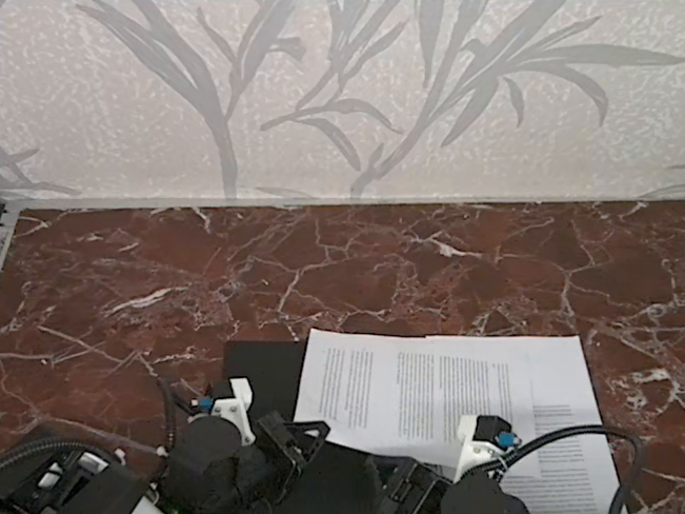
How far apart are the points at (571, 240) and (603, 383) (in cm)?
25.8
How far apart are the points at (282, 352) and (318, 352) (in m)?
0.050
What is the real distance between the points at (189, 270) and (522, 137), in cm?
54.6
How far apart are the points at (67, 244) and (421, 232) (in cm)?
54.5
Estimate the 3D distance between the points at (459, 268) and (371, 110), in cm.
26.9
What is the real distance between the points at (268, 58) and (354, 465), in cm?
57.1
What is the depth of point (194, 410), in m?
0.874
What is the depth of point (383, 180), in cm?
124.9
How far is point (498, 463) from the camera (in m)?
0.777
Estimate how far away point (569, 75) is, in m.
1.108
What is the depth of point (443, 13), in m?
1.031
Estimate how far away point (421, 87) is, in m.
1.125
